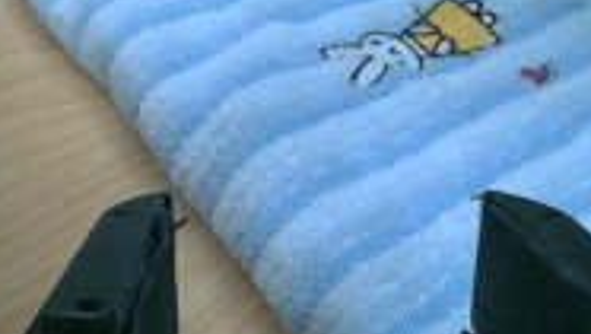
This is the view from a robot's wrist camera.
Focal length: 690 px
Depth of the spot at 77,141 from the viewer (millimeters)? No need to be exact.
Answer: approx. 190 mm
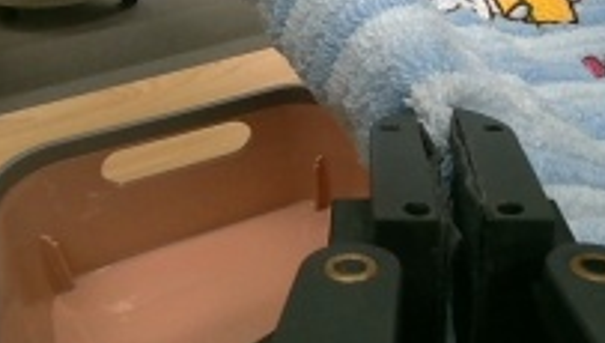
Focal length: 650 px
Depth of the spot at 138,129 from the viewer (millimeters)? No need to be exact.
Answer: approx. 356 mm
